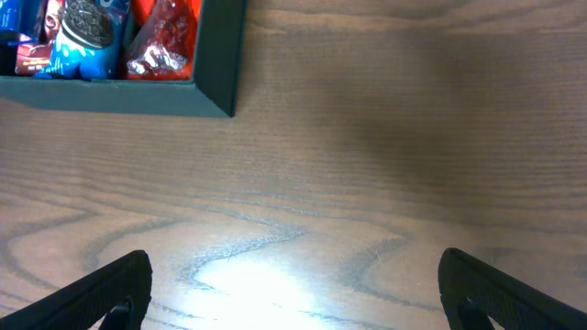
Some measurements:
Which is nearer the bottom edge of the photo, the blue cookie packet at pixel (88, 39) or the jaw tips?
The jaw tips.
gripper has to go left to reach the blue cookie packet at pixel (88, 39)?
Yes.
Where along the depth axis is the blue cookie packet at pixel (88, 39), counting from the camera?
About 21.7 centimeters.
